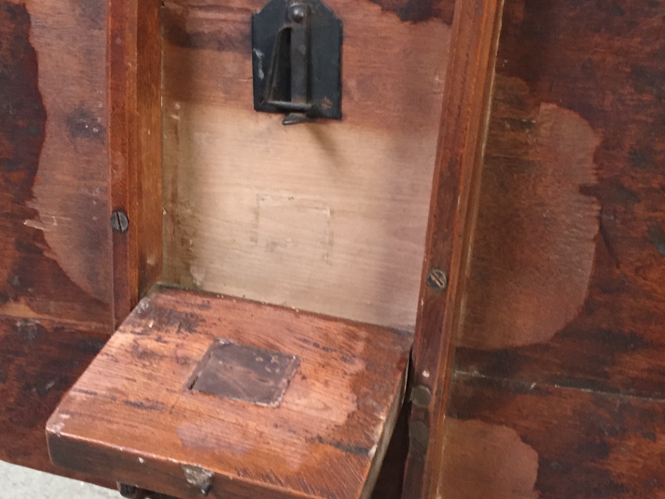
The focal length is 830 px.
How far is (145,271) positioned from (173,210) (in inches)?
2.5

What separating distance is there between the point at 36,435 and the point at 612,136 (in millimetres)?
675

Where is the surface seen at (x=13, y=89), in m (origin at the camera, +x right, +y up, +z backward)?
(-0.30, 0.15, -0.78)

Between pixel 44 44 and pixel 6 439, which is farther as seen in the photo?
pixel 6 439

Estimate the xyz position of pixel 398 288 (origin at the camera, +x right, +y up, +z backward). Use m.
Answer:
(0.06, -0.03, -0.74)

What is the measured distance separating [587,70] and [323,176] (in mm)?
234

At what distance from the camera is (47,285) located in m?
0.85

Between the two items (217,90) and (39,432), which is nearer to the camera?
(217,90)

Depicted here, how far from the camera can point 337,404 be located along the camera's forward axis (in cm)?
67

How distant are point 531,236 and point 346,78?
20 cm

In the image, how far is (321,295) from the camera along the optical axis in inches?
30.1

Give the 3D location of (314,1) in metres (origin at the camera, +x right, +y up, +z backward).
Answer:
(-0.01, 0.20, -0.67)

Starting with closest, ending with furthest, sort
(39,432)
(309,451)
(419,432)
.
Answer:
(309,451) → (419,432) → (39,432)

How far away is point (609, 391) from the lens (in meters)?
0.73

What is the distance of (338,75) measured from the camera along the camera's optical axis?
2.25 ft

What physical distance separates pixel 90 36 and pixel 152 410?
34cm

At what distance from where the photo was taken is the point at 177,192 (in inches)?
30.3

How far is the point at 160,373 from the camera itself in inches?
27.4

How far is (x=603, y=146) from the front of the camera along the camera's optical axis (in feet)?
2.13

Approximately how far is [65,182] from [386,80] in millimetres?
333

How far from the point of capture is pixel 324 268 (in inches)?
29.7

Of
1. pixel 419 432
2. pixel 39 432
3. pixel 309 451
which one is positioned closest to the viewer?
pixel 309 451

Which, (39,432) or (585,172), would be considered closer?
(585,172)
